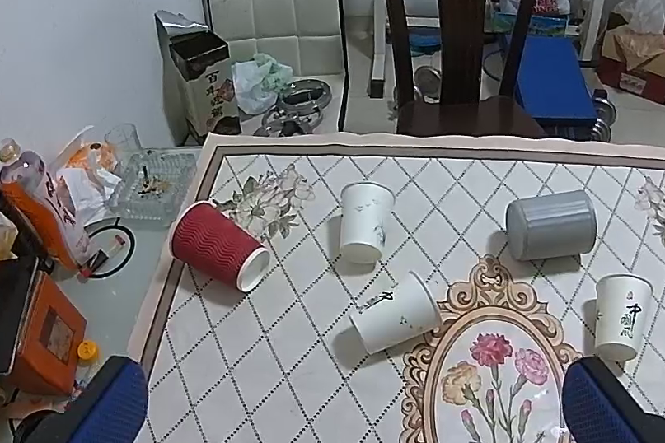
Reading the image from its top edge downward, does the oval flower medallion come before the red cup at 217,246?
no
If something struck the printed cup at 621,316 on its right as seen in the photo, would the printed cup at 621,316 move toward the middle or the edge of the frame?
the middle
From the camera's view, to catch the red cup at 217,246 before it topples sideways into the grey cup at 550,224, put the support on its left or right side?
right
Is the oval flower medallion the wrong answer to 'which is more to the left in this image, the oval flower medallion or the white cup at 365,221?'
yes
If someone pokes the right side of the red cup at 217,246 from the camera's perspective, does it slide closer or farther with respect to the oval flower medallion?
farther
If the camera swivels sideways, in which direction, left or right, is the printed cup at 621,316 lost before it is ever centred?
left
